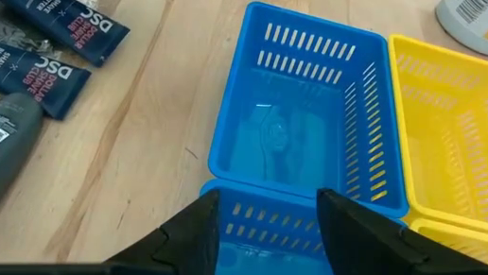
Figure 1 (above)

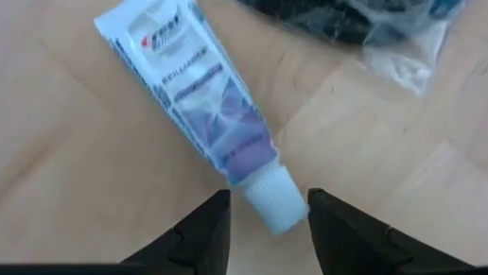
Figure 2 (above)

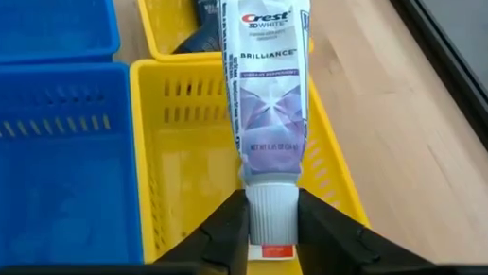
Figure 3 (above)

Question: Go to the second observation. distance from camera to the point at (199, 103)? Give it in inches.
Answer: about 3.7 inches

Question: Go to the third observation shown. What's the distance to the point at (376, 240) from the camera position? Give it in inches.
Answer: about 2.7 inches

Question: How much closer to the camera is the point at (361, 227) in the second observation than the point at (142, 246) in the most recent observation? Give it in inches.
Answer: 2.3 inches

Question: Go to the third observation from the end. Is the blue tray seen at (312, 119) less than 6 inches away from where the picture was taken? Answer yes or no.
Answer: no

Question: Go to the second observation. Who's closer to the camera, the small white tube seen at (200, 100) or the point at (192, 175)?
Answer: the small white tube seen at (200, 100)

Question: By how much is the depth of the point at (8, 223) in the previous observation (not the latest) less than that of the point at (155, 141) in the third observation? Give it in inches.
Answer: 4.0 inches

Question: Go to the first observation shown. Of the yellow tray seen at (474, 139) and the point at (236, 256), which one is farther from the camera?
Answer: the yellow tray seen at (474, 139)

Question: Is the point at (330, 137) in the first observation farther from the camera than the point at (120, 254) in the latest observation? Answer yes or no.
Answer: yes

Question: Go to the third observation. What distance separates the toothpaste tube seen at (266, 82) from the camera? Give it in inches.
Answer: about 4.0 inches

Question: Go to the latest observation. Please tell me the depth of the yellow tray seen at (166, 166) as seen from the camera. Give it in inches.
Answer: about 8.3 inches

